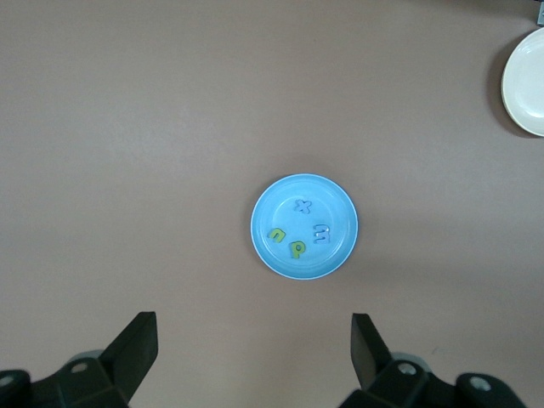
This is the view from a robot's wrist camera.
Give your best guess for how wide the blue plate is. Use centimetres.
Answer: around 20 centimetres
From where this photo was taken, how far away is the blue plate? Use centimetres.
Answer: around 64 centimetres
